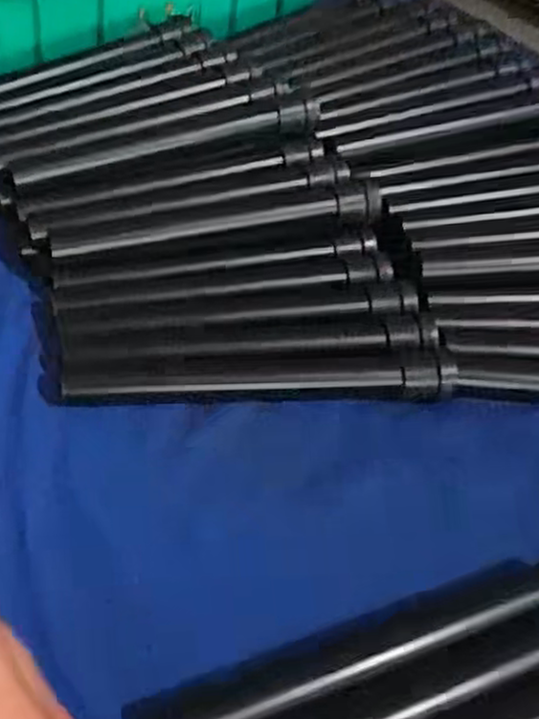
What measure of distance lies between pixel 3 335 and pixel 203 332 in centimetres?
14.0

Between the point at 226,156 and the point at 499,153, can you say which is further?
the point at 499,153

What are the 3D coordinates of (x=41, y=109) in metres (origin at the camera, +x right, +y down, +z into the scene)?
(-0.181, -0.198, 0.570)

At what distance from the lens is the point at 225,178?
564 mm

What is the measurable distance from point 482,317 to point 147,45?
37.8cm

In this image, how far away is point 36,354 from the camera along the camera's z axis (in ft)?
1.541

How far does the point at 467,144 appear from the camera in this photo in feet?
2.077

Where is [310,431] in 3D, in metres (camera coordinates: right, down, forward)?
(0.025, 0.046, 0.458)

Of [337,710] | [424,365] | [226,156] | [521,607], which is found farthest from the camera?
[226,156]

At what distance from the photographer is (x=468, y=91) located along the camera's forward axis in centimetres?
66.4

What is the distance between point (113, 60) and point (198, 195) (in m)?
0.172

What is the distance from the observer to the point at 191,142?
56.3 cm

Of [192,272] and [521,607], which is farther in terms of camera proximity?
[192,272]

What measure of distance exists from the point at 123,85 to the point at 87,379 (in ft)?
0.949

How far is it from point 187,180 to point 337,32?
0.283 metres

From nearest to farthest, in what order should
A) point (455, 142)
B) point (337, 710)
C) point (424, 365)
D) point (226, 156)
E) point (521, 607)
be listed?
point (337, 710) → point (521, 607) → point (424, 365) → point (226, 156) → point (455, 142)

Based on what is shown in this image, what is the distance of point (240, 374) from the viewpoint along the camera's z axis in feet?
1.490

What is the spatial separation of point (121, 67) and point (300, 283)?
26.1cm

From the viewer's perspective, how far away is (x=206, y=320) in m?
0.488

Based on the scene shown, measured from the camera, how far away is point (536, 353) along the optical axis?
0.503m

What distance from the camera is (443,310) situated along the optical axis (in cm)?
52.4

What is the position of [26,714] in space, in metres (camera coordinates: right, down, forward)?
(-0.074, 0.108, 0.210)

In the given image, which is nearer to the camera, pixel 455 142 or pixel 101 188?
pixel 101 188
